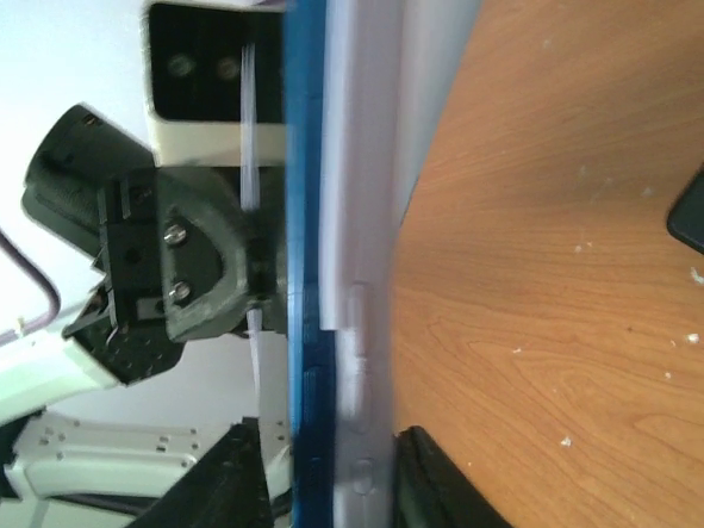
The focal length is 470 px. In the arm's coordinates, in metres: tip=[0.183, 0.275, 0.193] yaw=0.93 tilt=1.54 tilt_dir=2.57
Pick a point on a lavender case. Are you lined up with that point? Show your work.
Lavender case: pixel (359, 179)
Spot straight below the gripper: right of the image
Error right in the image ~ 0.052 m, after correcting for the viewing angle (in raw pixels, the point is left of the landing spot)
Error up in the image ~ 0.001 m
Image right, in the arm's axes = (cos(yaw), sin(yaw)) = (cos(0.93), sin(0.93)) = (0.598, 0.802)
Image up, in the arm's axes = (-sin(yaw), cos(yaw)) = (-0.802, 0.598)
Move = error right * image right + error up * image up = 0.052 * (0.598, 0.802) + 0.001 * (-0.802, 0.598) = (0.030, 0.042) m
New position = tip + move = (0.183, 0.275) + (0.030, 0.042) = (0.213, 0.317) m
Length of the move = sqrt(0.030**2 + 0.042**2) = 0.052 m
Lined up (within 0.02 m)? 0.052 >= 0.02, so no
